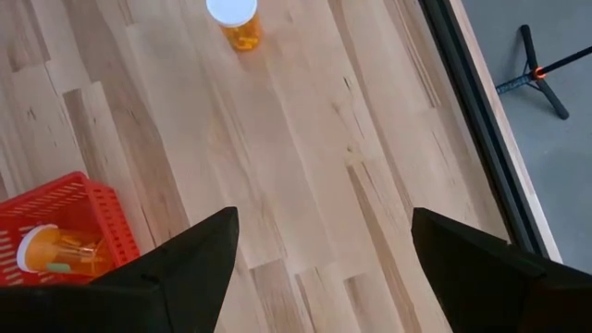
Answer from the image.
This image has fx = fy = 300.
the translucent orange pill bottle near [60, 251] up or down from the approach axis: down
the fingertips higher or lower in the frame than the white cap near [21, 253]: higher
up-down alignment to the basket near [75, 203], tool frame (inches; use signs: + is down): 3.6
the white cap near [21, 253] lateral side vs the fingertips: left
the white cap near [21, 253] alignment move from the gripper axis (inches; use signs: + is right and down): [-10.5, 4.5]
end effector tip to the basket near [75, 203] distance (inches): 12.8
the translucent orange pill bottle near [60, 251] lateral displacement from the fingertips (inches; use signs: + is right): -9.4
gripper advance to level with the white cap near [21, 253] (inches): 5.2
